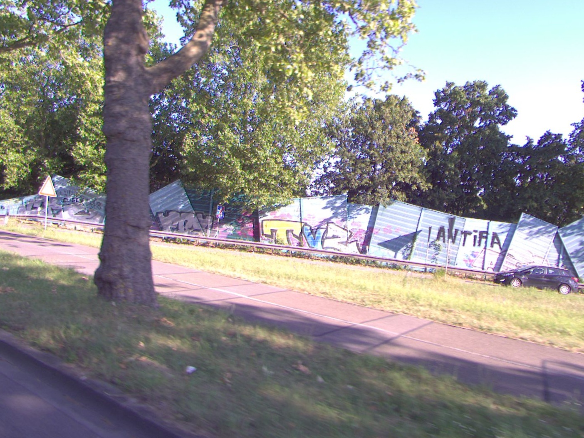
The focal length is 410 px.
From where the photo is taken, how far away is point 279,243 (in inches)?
1173

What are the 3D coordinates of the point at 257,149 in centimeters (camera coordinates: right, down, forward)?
(-217, -431, 2730)

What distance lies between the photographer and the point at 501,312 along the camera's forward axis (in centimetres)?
1064

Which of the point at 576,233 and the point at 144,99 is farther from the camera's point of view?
the point at 576,233

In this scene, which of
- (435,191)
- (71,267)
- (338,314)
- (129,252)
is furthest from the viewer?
(435,191)

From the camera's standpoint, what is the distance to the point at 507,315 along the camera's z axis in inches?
394

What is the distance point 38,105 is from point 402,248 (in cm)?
2983

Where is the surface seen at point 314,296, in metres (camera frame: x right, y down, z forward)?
(0.58, 1.88, 10.20)

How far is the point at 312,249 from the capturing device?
28098mm

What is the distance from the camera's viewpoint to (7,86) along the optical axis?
4172 cm

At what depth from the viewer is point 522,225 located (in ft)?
88.4

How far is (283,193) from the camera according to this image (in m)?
31.0

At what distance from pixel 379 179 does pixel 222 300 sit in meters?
22.0

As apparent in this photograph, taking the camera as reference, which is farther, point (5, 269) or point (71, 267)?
point (71, 267)

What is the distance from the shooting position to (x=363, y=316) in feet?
27.3

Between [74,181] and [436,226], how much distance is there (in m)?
26.3

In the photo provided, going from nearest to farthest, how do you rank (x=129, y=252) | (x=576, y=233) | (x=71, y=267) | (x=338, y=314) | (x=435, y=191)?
(x=129, y=252) → (x=338, y=314) → (x=71, y=267) → (x=576, y=233) → (x=435, y=191)

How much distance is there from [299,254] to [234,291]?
19684 mm

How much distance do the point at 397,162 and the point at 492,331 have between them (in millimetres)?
21646

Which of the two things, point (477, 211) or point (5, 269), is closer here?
point (5, 269)

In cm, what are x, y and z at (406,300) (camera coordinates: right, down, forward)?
(314, 214, 1092)

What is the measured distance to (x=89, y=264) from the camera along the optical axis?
39.5 feet

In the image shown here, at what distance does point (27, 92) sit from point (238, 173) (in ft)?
73.4
